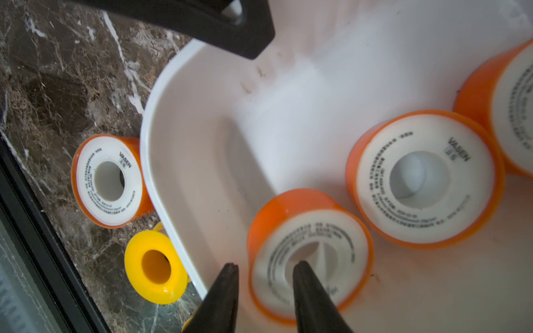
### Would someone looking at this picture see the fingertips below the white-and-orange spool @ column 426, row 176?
Yes.

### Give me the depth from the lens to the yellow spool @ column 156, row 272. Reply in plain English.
The camera's distance to the yellow spool @ column 156, row 272 comes out to 15.5 centimetres.

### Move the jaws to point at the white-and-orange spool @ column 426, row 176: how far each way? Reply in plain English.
To aim the arm at the white-and-orange spool @ column 426, row 176, jog it 10.2 centimetres to the right and 2.8 centimetres up.

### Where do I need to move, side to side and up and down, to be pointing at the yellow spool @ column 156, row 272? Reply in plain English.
Lining the jaws up with the yellow spool @ column 156, row 272 requires a translation of 9.2 centimetres to the left and 5.6 centimetres down.

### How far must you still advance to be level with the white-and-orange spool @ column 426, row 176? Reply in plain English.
The axial distance from the jaws to the white-and-orange spool @ column 426, row 176 is 4.2 centimetres.

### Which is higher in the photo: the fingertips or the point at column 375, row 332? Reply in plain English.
In the photo, the fingertips appear higher than the point at column 375, row 332.

